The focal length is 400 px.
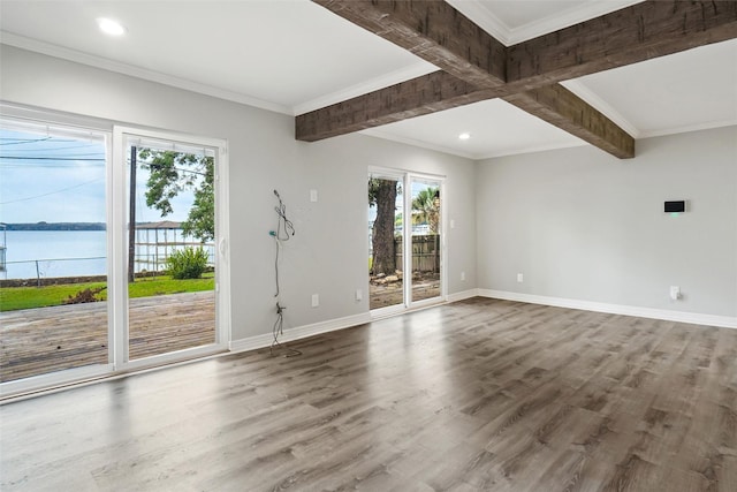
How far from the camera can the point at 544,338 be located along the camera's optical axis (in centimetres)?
447

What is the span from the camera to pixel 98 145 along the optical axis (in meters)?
3.30

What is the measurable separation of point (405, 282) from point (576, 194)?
2.95 m

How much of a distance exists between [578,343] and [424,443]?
9.00 ft

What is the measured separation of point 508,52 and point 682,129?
3853 mm

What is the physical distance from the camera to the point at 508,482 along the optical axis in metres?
1.93

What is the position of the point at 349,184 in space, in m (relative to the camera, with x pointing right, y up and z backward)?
(-0.24, 0.78, -5.08)

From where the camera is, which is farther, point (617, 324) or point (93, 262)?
point (617, 324)

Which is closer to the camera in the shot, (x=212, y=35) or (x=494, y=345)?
(x=212, y=35)

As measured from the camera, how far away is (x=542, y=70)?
2635mm

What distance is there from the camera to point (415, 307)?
6.07 metres

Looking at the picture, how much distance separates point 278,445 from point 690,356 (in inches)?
155

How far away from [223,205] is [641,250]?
548 cm

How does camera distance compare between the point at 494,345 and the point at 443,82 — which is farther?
the point at 494,345

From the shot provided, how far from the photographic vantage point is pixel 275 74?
3.45 m

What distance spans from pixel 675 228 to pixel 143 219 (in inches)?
248

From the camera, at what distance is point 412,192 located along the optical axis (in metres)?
6.08

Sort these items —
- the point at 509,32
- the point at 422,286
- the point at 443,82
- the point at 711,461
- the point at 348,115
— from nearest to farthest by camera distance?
the point at 711,461 < the point at 509,32 < the point at 443,82 < the point at 348,115 < the point at 422,286

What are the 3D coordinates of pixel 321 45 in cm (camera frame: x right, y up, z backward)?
(-34, 147, -289)

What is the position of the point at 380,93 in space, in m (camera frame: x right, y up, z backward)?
(0.11, 1.39, -3.62)

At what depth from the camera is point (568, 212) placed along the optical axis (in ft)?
20.2

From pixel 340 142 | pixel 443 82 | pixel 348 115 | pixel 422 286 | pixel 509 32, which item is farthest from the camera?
pixel 422 286

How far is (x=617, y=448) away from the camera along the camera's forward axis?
222cm
